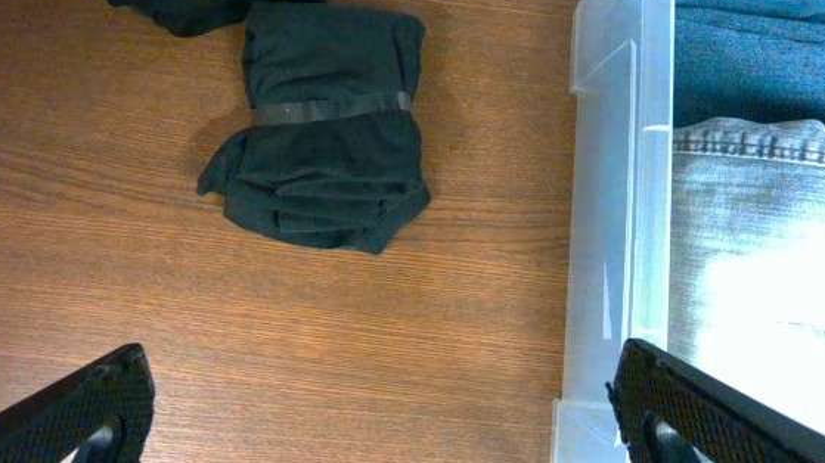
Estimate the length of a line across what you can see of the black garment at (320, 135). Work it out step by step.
Actual size ≈ 15.2 cm
Opposite edges: (306, 244), (338, 6)
Size in pixels = √((338 − 306)² + (244 − 6)²) = 240 px
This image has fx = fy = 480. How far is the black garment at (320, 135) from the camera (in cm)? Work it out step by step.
Distance from the camera = focal length × actual size / size in pixels = 480 × 15.2 / 240 = 30.4 cm
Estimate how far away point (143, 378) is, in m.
0.094
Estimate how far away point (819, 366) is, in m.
0.226
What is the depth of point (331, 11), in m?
0.304
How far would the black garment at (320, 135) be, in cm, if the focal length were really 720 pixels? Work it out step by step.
Distance from the camera = focal length × actual size / size in pixels = 720 × 15.2 / 240 = 45.6 cm
